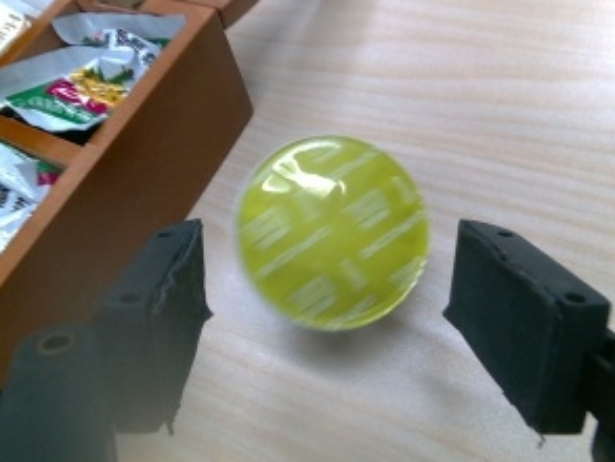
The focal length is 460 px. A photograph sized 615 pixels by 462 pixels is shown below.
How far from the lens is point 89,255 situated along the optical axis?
0.442ft

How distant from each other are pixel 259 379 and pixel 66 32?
145 mm

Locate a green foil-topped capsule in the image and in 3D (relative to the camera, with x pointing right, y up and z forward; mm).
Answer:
(332, 229), at (7, 0, 122)

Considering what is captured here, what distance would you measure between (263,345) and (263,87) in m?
0.11

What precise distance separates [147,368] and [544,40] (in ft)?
0.64

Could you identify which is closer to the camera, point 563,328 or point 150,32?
point 563,328

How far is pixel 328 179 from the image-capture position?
0.13 m

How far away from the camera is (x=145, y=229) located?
0.508ft

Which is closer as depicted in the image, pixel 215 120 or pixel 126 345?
pixel 126 345

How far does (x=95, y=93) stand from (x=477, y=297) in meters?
0.13

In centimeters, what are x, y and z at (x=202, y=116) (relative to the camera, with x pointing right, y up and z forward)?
(-3.8, 4.1, 16.2)

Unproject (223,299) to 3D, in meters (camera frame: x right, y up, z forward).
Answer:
(-0.029, -0.023, 0.157)

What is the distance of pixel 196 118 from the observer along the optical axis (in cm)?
15.9

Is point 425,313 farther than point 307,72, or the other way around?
point 307,72

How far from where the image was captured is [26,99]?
0.506 feet

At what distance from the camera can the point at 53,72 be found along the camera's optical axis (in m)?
0.17

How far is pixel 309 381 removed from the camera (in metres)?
0.14

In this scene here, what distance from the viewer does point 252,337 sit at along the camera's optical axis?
0.491 feet
